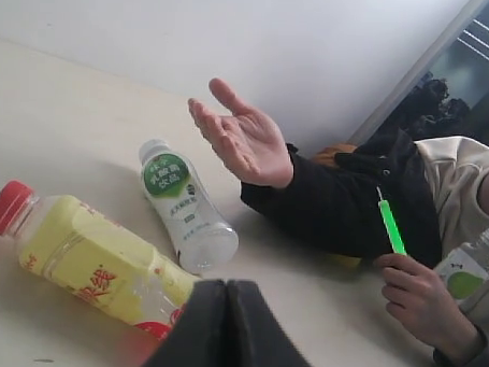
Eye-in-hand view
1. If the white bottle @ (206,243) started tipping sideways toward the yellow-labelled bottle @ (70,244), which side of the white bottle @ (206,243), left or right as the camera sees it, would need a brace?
Left
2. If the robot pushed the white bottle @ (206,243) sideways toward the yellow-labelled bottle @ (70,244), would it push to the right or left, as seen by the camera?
Left
